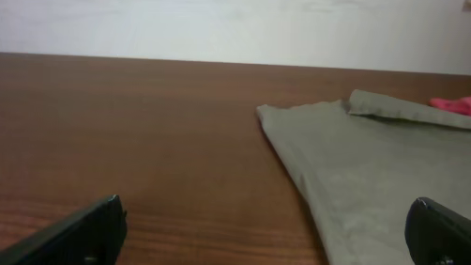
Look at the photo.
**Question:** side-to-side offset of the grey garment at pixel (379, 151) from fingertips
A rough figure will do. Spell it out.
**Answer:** Right: fourteen centimetres

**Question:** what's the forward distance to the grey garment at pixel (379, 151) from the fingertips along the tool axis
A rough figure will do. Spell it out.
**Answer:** Twenty-five centimetres

